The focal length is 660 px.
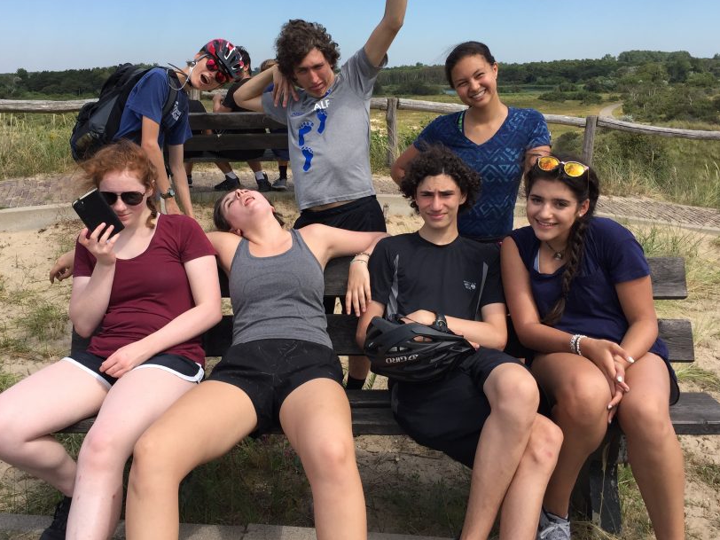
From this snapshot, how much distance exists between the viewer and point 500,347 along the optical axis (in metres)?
2.69

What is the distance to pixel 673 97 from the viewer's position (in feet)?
115

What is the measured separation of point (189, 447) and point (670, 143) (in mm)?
15691

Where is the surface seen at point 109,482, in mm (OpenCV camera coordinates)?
(-850, 721, 2240)

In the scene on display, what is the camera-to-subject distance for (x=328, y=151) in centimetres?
313

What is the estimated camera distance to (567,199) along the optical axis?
258cm

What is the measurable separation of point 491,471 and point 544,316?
0.71m

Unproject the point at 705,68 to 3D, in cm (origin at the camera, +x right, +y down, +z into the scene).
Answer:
(2888, -1688, 5581)

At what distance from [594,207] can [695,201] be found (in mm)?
8033

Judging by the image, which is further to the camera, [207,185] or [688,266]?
[207,185]

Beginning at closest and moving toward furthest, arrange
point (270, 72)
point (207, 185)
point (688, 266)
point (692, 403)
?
point (692, 403), point (270, 72), point (688, 266), point (207, 185)

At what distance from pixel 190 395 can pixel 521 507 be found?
1209 millimetres

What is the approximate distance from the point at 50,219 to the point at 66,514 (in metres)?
5.03

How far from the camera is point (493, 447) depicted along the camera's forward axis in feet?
7.57

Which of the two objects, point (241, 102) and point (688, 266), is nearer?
point (241, 102)

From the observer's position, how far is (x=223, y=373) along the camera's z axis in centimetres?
254

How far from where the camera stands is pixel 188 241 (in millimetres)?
2787

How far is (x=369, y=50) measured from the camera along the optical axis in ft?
10.2

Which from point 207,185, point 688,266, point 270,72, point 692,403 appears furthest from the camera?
point 207,185

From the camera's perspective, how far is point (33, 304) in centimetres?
512

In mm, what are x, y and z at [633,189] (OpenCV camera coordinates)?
(4126, -1225, 10104)

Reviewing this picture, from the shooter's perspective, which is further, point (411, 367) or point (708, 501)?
point (708, 501)

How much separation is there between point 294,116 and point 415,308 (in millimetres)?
1148
